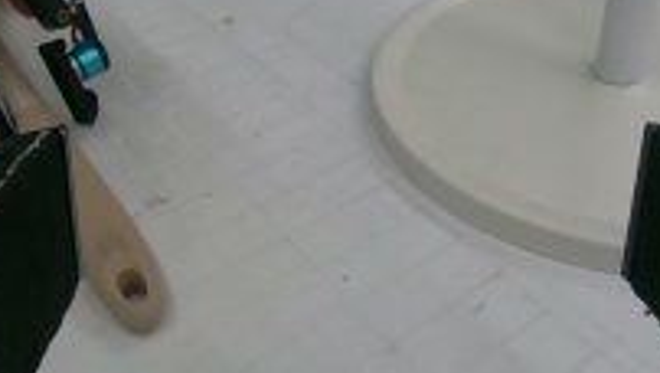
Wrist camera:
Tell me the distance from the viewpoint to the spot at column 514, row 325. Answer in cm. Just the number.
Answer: 22.8
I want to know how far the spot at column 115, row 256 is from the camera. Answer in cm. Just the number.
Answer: 23.4
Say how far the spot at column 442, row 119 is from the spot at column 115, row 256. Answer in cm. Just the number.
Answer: 13.8
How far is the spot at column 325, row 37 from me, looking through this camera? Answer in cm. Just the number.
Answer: 36.5
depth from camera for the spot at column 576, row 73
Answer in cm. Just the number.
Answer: 31.0
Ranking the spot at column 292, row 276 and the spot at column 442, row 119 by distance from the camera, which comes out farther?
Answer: spot at column 442, row 119
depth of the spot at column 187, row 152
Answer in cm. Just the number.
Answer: 29.9
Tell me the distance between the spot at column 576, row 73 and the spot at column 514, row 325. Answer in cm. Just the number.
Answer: 13.3
